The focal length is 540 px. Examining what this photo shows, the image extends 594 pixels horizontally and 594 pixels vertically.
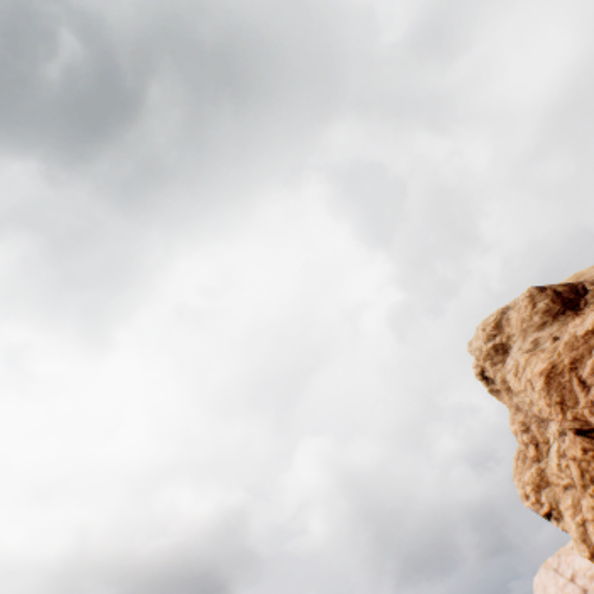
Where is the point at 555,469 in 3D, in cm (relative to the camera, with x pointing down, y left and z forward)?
(907, -1415, 2772)

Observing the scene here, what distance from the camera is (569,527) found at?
87.5 feet

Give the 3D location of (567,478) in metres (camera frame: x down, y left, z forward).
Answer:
(9.23, -14.34, 26.88)

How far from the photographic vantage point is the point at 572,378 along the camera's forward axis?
24.8m

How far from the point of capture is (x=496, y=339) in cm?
3930

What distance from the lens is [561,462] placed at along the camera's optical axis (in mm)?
27287

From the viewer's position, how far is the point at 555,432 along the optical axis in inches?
1108

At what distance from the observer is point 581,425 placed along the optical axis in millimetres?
24220

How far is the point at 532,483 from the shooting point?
29.8 metres

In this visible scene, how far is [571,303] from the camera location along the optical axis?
1424 inches

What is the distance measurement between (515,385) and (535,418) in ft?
9.06

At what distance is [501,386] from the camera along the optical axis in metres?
38.2

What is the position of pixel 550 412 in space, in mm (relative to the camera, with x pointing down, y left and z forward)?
(5528, -12697, 25331)
